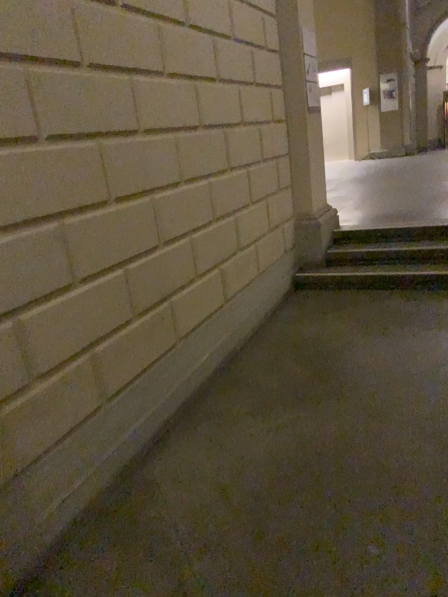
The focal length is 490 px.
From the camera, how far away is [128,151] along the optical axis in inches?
91.3

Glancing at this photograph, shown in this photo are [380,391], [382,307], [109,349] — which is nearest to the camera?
[109,349]

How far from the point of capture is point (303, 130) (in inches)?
181

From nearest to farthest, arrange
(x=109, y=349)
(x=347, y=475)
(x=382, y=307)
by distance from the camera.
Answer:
(x=347, y=475) < (x=109, y=349) < (x=382, y=307)

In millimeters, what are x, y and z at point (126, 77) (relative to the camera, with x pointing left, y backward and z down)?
(452, -2305, -1002)

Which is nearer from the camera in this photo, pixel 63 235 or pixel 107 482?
pixel 63 235

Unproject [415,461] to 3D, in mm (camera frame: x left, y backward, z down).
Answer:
(-801, -2061, 708)

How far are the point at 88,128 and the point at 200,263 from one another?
1.16m

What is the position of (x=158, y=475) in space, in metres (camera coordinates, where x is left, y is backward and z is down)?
(0.28, -2.19, 0.82)

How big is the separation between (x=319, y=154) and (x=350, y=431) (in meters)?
3.15

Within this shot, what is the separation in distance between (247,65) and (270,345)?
81.8 inches

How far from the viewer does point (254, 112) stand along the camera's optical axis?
3795mm

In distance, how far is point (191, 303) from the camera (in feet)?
9.54

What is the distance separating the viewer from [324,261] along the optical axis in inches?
186

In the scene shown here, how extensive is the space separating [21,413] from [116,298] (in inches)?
26.9

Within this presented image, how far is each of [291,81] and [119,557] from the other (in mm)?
4108

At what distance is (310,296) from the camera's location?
4.27 m

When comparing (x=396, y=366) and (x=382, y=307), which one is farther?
(x=382, y=307)

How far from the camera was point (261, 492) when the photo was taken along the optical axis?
2.01m

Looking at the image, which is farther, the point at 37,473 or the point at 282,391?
the point at 282,391

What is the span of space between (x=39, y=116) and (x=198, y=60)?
4.78ft

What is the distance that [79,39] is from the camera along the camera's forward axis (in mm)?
2012

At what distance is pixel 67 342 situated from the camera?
6.38 feet
